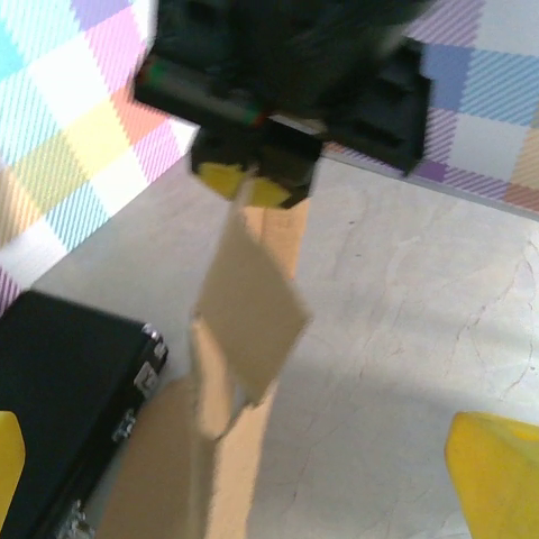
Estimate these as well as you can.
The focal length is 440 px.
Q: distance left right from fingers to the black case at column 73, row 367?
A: It's 0.165 metres left.
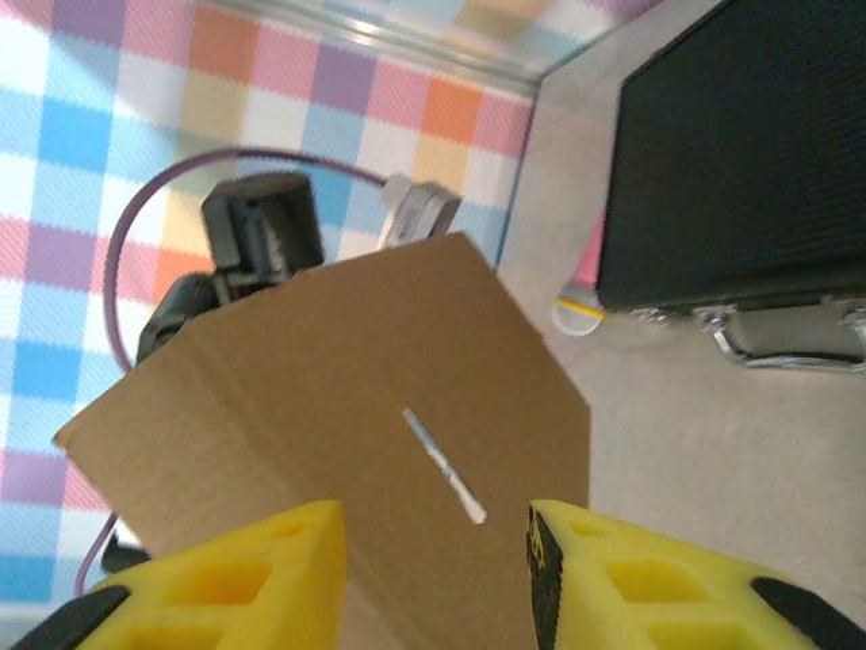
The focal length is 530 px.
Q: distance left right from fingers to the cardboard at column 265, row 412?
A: It's 0.037 metres left.
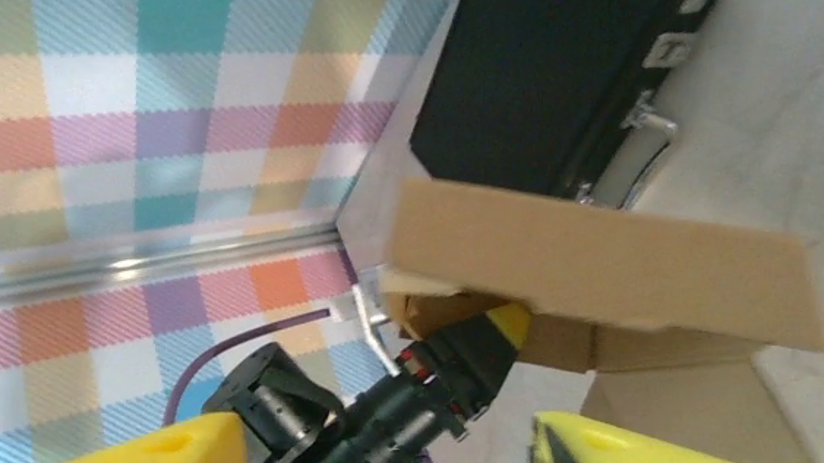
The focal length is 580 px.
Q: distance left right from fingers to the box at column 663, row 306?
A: It's 0.084 metres right.
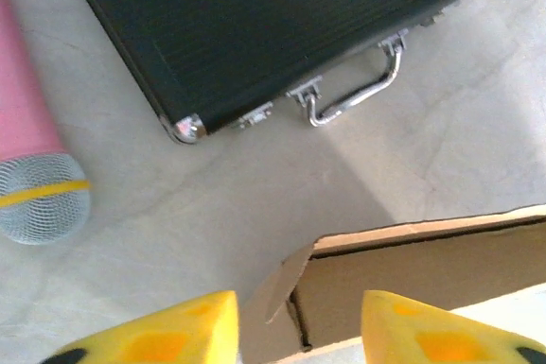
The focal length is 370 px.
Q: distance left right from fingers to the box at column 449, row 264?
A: It's 0.083 metres right.
